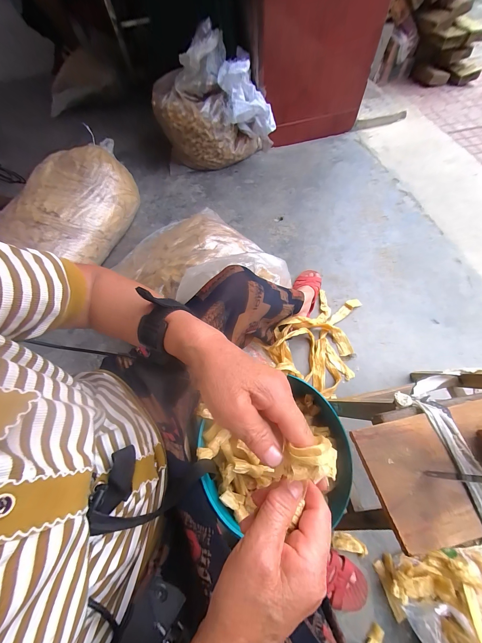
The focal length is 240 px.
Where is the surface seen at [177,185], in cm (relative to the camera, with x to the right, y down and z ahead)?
(-31.6, -67.9, 120.0)

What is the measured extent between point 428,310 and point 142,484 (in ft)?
3.033

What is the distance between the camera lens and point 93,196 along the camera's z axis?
2.888 feet

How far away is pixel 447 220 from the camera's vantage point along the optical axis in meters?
0.982

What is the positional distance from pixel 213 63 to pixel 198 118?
0.220 metres

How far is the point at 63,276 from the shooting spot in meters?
0.240

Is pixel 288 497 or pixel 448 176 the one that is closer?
pixel 288 497

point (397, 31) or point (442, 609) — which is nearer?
point (442, 609)

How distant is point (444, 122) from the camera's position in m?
1.367

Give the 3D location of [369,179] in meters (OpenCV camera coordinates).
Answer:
(0.596, -0.662, 1.118)

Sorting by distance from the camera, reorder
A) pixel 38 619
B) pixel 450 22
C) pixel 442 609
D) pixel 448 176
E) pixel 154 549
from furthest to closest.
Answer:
pixel 450 22 → pixel 448 176 → pixel 442 609 → pixel 154 549 → pixel 38 619

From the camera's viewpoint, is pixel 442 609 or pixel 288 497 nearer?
pixel 288 497

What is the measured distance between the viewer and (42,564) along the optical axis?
0.157 metres

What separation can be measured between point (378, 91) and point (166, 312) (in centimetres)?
192.5

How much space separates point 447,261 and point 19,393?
46.79 inches

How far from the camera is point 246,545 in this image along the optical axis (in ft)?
0.529

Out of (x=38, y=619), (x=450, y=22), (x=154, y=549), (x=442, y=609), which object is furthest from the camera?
(x=450, y=22)

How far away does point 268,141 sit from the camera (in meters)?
1.225

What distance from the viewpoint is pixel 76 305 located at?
0.881ft

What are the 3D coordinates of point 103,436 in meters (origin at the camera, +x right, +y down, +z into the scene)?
(-0.159, 0.133, 0.278)

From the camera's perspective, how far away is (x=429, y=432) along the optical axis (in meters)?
0.246

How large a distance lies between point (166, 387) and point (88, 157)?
989 millimetres

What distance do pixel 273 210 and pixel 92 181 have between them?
0.708 m
